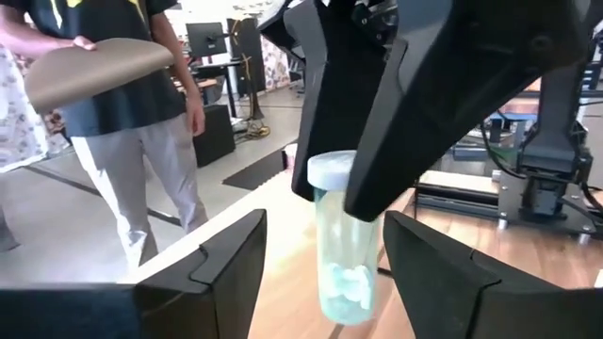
If you slide a card upward over the picture from the bottom, which of the white cap at (x=330, y=165) or the pale blue-green medicine bottle at (x=346, y=235) disappears later?
Answer:
the white cap
Rotate this image 180 degrees: would the white cap at (x=330, y=165) then appear lower than the pale blue-green medicine bottle at (x=346, y=235)?
Answer:
yes
